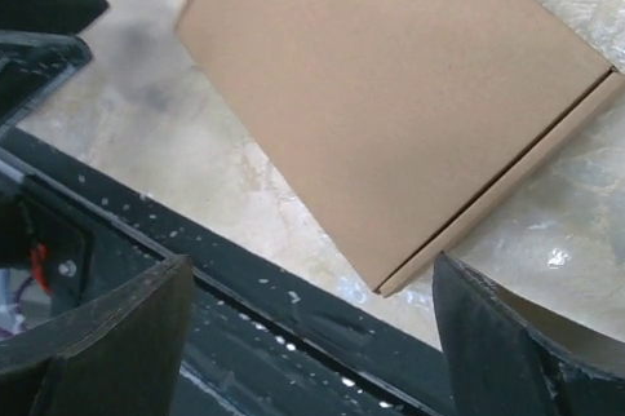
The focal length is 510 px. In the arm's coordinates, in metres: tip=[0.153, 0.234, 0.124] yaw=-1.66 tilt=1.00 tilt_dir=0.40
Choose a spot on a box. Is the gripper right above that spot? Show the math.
Box: pixel (403, 83)
Spot straight below the gripper: (428, 240)
Error right in the picture ≈ -0.011 m
Error up in the picture ≈ 0.067 m
Picture right, in the arm's axes = (cos(yaw), sin(yaw)) = (cos(-1.66), sin(-1.66)) = (-0.089, -0.996)
Picture up, in the arm's axes = (-sin(yaw), cos(yaw)) = (0.996, -0.089)
Move = error right · picture right + error up · picture up = -0.011 · (-0.089, -0.996) + 0.067 · (0.996, -0.089) = (0.068, 0.005) m
Target = tip + move = (0.153, 0.234) + (0.068, 0.005) = (0.221, 0.239) m
Distance to move = √(0.068² + 0.005²) = 0.068 m
Lined up (within 0.02 m)? 0.068 ≥ 0.02, so no
